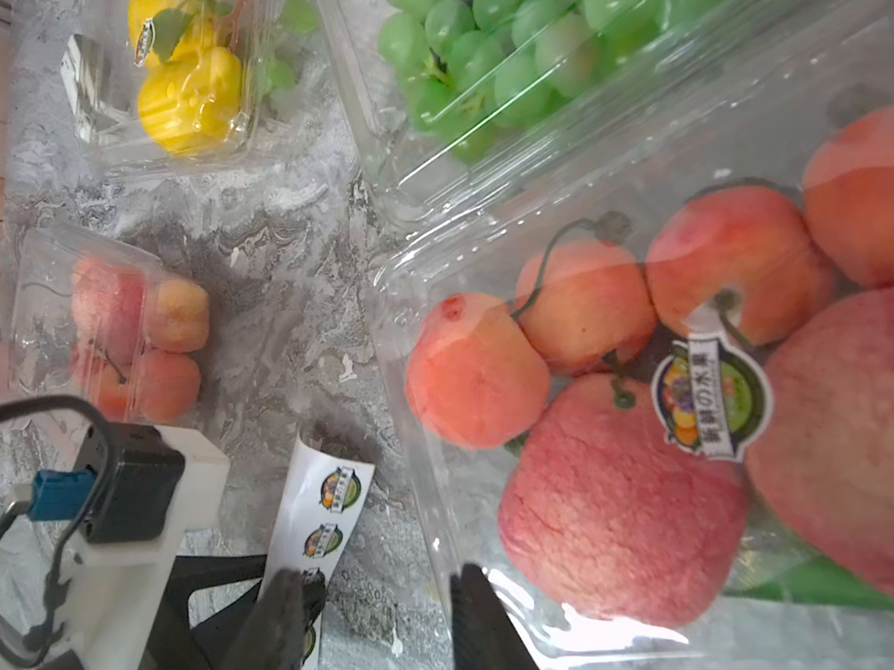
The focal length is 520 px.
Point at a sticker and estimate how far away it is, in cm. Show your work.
Position in the image: (711, 385)
Edge pixels: (680, 447), (741, 351)
Apparent span = √((741 − 680)² + (447 − 351)²) = 114 px
True span ≈ 2.3 cm
Depth = focal length × true span / apparent span = 520 × 2.3 / 114 = 10.5 cm
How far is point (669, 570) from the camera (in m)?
0.129
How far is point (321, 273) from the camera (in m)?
0.292
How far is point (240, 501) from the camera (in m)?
0.329
